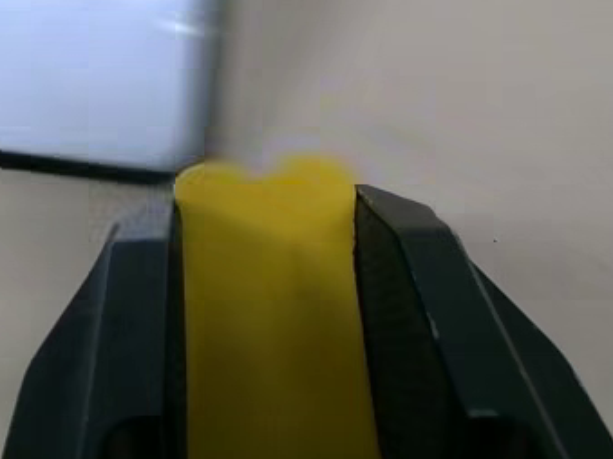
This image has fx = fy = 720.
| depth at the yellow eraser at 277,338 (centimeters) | 9.1 |
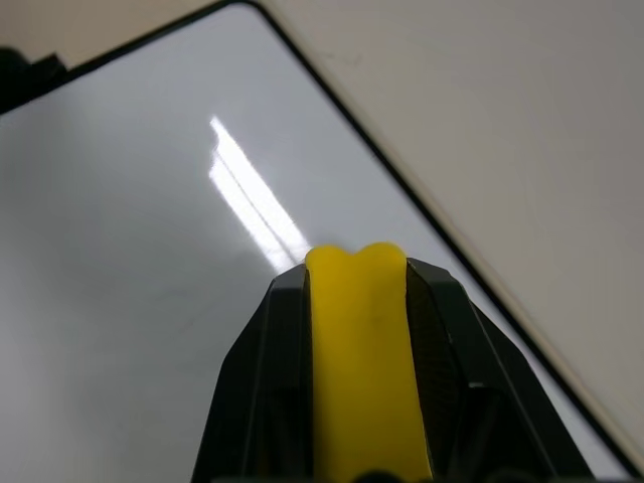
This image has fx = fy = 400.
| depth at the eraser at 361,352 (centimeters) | 8.3 |
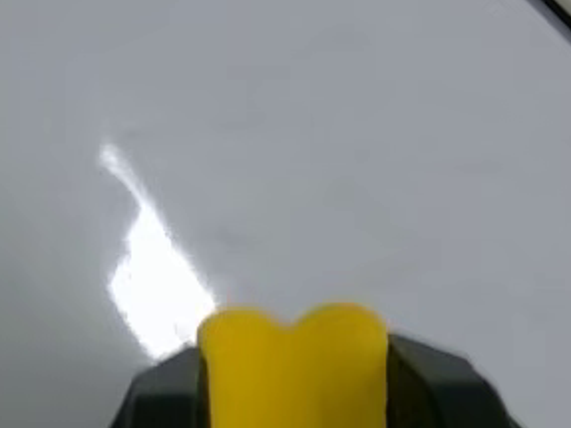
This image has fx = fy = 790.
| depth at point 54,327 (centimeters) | 11.8 |
